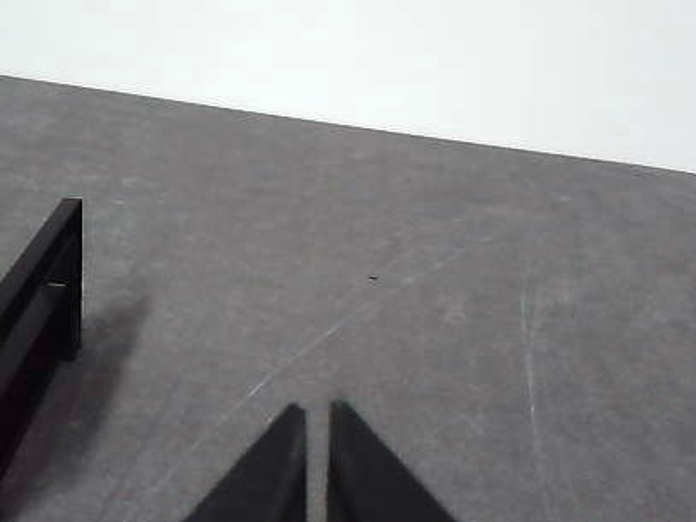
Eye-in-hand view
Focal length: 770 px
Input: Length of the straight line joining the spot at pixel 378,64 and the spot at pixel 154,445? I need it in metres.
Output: 0.480 metres
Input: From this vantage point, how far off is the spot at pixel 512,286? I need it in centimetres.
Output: 49.7 centimetres
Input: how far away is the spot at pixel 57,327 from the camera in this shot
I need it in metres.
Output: 0.330 metres
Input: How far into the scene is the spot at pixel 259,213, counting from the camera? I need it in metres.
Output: 0.530 metres
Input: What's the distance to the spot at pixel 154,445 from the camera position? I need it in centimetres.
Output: 31.7 centimetres
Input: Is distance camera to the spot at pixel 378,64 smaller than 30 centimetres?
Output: No
